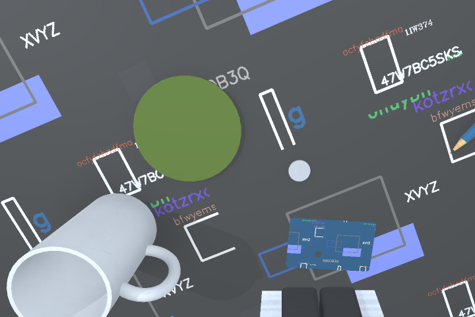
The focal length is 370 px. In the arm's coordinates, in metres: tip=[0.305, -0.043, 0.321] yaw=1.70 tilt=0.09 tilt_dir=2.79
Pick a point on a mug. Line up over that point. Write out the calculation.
Mug: at (104, 245)
Where the gripper would land: (282, 146)
Gap right in the picture ≈ -0.135 m
Gap up in the picture ≈ -0.052 m
Picture right, in the arm's axes = (cos(yaw), sin(yaw)) = (cos(1.70), sin(1.70)) = (-0.129, 0.992)
Picture up, in the arm's axes = (-sin(yaw), cos(yaw)) = (-0.992, -0.129)
Move = gap right × picture right + gap up × picture up = -0.135 × (-0.129, 0.992) + (-0.052) × (-0.992, -0.129) = (0.069, -0.127) m
Goal = tip + move = (0.305, -0.043) + (0.069, -0.127) = (0.374, -0.170) m
Length of the move = √(0.069² + (-0.127)²) = 0.145 m
Lined up already (within 0.02 m)? 0.145 ≥ 0.02, so no
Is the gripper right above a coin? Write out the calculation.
Coin: at (299, 170)
Where the gripper would land: (282, 146)
Gap right in the picture ≈ 0.015 m
Gap up in the picture ≈ -0.023 m
Picture right, in the arm's axes = (cos(yaw), sin(yaw)) = (cos(1.70), sin(1.70)) = (-0.129, 0.992)
Picture up, in the arm's axes = (-sin(yaw), cos(yaw)) = (-0.992, -0.129)
Move = gap right × picture right + gap up × picture up = 0.015 × (-0.129, 0.992) + (-0.023) × (-0.992, -0.129) = (0.021, 0.018) m
Goal = tip + move = (0.305, -0.043) + (0.021, 0.018) = (0.326, -0.025) m
Length of the move = √(0.021² + 0.018²) = 0.028 m
Lined up (within 0.02 m)? 0.028 ≥ 0.02, so no
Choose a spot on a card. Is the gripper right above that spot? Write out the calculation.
Card: at (330, 244)
Where the gripper would land: (282, 146)
Gap right in the picture ≈ 0.046 m
Gap up in the picture ≈ -0.101 m
Picture right, in the arm's axes = (cos(yaw), sin(yaw)) = (cos(1.70), sin(1.70)) = (-0.129, 0.992)
Picture up, in the arm's axes = (-sin(yaw), cos(yaw)) = (-0.992, -0.129)
Move = gap right × picture right + gap up × picture up = 0.046 × (-0.129, 0.992) + (-0.101) × (-0.992, -0.129) = (0.094, 0.059) m
Goal = tip + move = (0.305, -0.043) + (0.094, 0.059) = (0.399, 0.016) m
Length of the move = √(0.094² + 0.059²) = 0.111 m
Lined up (within 0.02 m)? 0.111 ≥ 0.02, so no
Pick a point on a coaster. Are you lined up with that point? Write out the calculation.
Coaster: at (187, 128)
Where the gripper would land: (282, 146)
Gap right in the picture ≈ -0.086 m
Gap up in the picture ≈ 0.020 m
Picture right, in the arm's axes = (cos(yaw), sin(yaw)) = (cos(1.70), sin(1.70)) = (-0.129, 0.992)
Picture up, in the arm's axes = (-sin(yaw), cos(yaw)) = (-0.992, -0.129)
Move = gap right × picture right + gap up × picture up = -0.086 × (-0.129, 0.992) + 0.020 × (-0.992, -0.129) = (-0.009, -0.088) m
Goal = tip + move = (0.305, -0.043) + (-0.009, -0.088) = (0.296, -0.131) m
Length of the move = √((-0.009)² + (-0.088)²) = 0.088 m
Lined up (within 0.02 m)? 0.088 ≥ 0.02, so no
